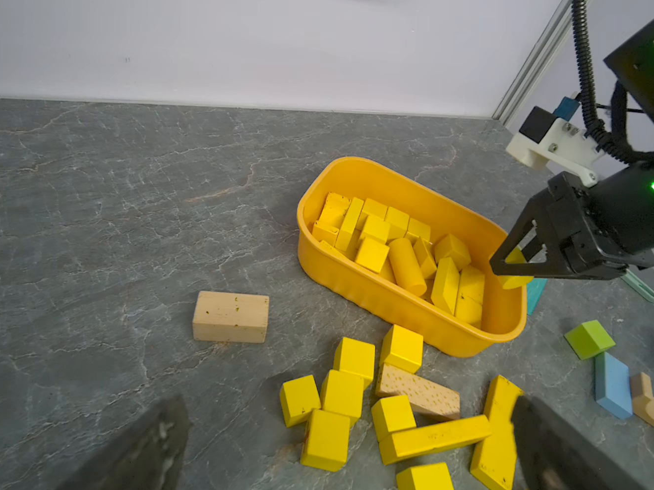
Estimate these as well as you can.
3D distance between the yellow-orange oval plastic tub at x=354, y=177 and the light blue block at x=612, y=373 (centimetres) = 35.5
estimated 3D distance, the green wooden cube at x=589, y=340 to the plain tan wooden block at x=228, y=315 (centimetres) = 39.2
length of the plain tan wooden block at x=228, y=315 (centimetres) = 5.9
